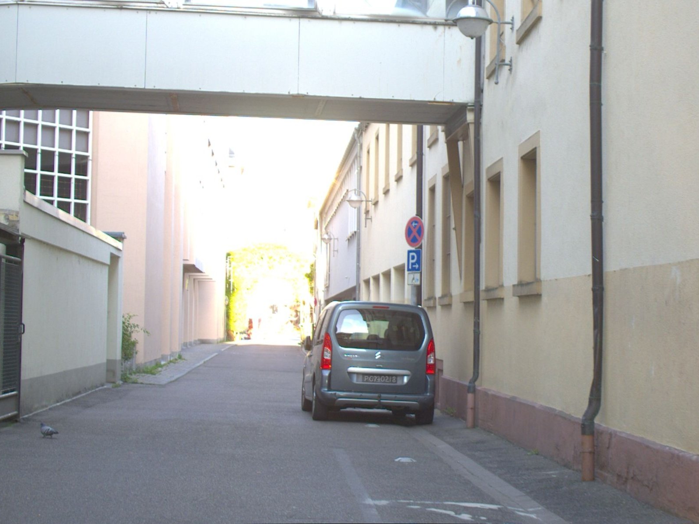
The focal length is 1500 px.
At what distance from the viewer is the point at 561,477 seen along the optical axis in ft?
47.0

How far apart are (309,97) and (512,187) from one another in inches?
121

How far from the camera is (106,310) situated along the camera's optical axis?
27.4 metres

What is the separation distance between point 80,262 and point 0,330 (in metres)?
4.85

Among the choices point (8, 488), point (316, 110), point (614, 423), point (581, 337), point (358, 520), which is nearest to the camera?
point (358, 520)

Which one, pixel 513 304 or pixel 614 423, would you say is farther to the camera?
pixel 513 304

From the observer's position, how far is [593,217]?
13.9 m

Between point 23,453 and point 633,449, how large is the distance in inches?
259

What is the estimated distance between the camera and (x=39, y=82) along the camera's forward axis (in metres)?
20.3

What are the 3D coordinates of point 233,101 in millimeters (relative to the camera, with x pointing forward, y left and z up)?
(20882, 1610, 2219)

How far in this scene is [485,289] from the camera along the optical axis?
22375mm

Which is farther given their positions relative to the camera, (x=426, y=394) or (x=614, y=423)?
(x=426, y=394)

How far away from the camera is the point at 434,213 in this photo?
28806 mm

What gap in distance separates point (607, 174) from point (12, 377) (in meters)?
8.36

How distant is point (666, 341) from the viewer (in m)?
11.0

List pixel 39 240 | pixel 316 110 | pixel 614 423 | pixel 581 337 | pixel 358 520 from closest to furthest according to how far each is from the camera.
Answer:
pixel 358 520, pixel 614 423, pixel 581 337, pixel 39 240, pixel 316 110

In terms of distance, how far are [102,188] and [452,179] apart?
20255 mm

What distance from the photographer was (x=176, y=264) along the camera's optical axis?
141ft

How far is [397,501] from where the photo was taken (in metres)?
11.9

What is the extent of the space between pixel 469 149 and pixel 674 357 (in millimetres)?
12362

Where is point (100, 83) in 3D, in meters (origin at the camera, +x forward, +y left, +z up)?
(20.33, 3.38, 2.41)

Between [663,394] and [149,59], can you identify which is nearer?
[663,394]

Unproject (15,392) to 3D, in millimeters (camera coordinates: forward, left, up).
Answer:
(17866, 3985, -1549)
